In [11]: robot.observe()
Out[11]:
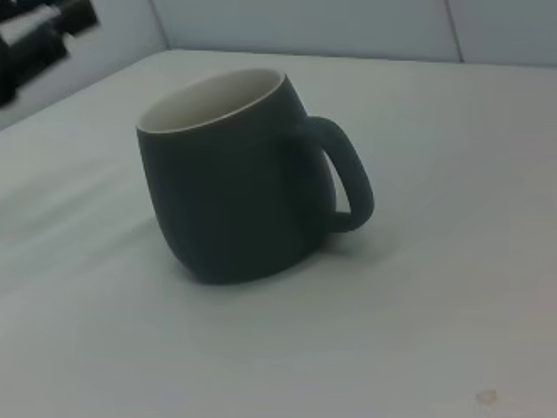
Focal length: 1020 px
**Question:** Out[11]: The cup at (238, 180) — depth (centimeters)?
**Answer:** 50.1 cm.

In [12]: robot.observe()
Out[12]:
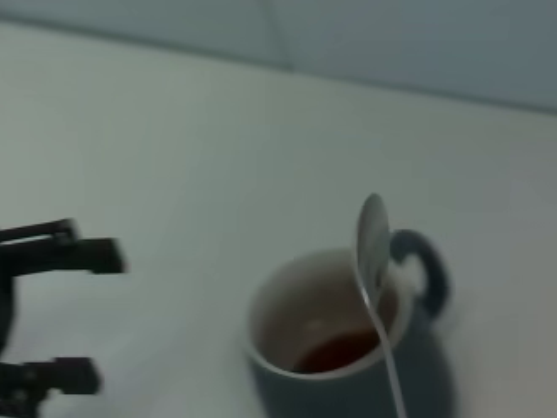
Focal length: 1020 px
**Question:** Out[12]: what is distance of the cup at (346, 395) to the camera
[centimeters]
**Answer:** 45.2 cm.

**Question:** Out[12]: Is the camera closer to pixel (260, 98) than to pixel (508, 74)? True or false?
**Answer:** False.

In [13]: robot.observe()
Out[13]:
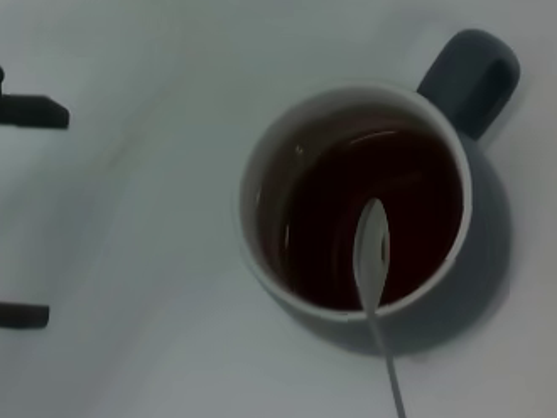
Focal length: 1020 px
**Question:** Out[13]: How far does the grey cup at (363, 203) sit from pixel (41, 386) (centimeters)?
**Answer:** 16.3 cm.

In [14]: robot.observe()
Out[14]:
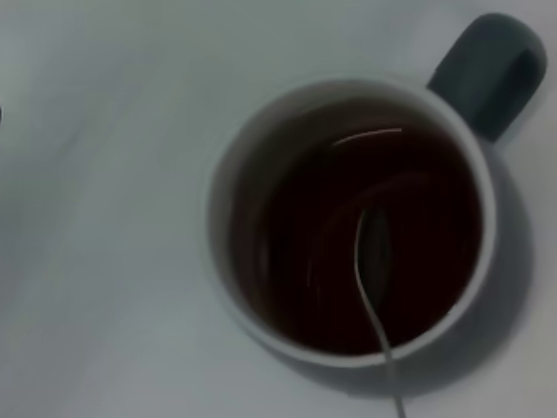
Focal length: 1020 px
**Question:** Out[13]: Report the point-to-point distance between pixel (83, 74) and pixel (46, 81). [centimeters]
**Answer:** 1.9 cm.

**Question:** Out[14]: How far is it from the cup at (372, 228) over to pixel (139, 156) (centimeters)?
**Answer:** 9.6 cm.

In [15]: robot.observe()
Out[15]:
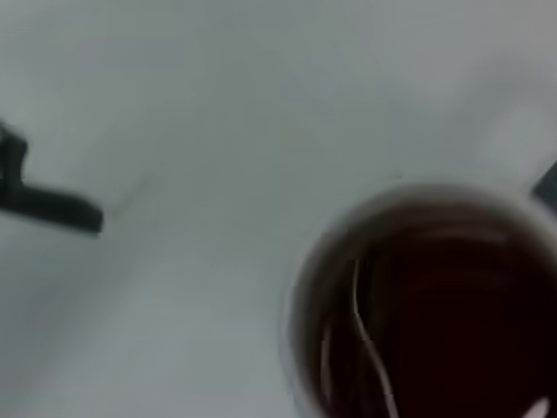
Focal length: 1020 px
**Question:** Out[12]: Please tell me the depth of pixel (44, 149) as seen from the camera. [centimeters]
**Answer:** 80.3 cm.

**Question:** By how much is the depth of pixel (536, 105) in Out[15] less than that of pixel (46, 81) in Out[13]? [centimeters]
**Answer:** 11.1 cm.

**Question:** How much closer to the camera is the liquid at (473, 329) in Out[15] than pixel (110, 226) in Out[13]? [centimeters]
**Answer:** 11.0 cm.

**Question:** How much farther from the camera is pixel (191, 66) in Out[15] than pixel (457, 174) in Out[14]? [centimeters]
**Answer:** 6.0 cm.

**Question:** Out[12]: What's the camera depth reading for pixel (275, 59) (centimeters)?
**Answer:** 77.7 cm.

